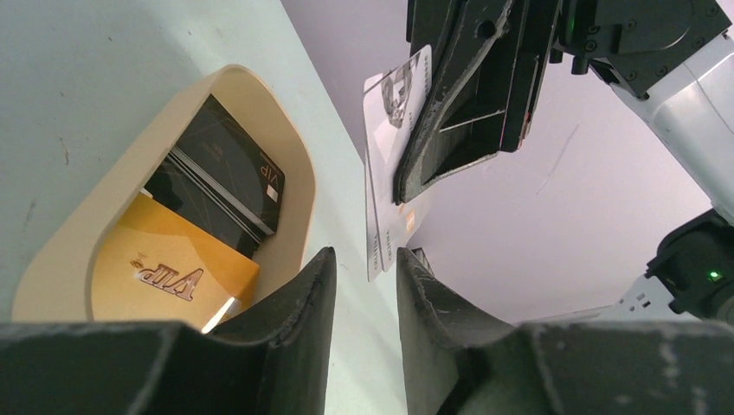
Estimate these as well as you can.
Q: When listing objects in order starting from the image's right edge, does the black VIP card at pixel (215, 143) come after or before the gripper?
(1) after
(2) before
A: 1
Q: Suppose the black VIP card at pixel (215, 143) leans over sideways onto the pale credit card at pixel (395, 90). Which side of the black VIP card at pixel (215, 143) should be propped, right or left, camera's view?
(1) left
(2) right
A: 2
